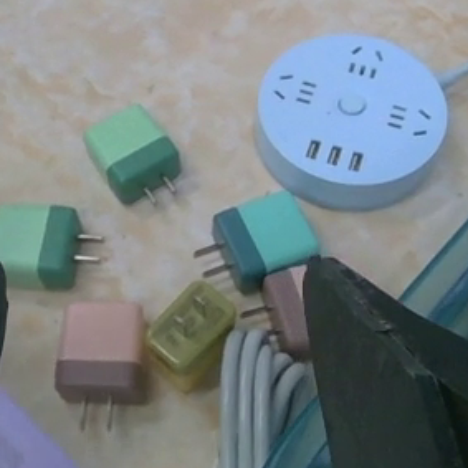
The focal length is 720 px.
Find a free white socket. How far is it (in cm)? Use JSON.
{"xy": [351, 98], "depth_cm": 41.2}
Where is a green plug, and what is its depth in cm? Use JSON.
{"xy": [133, 151], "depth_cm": 40.4}
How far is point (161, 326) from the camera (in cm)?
33.2
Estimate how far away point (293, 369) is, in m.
0.34
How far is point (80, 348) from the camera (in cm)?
34.7
